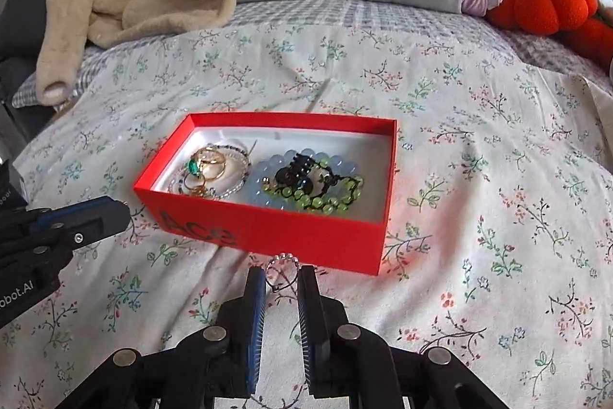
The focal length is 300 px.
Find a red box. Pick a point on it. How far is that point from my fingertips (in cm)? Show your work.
Where the fingertips would meet: pixel (285, 281), depth ≈ 12.9 cm
Red box: pixel (325, 241), depth ≈ 16.9 cm
Ahead = object depth - fingertip depth = 16.9 - 12.9 = 4.0 cm
Right of the fingertips ≈ 2.3 cm
Down from the fingertips ≈ -1.3 cm
Distance = sqrt(ahead^2 + right^2 + down^2) = sqrt(4.0^2 + 2.3^2 + (-1.3)^2) = 4.8 cm
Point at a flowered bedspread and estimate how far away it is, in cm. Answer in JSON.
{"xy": [523, 261], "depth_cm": 16.3}
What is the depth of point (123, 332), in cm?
18.1
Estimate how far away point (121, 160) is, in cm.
31.5
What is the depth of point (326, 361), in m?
0.069
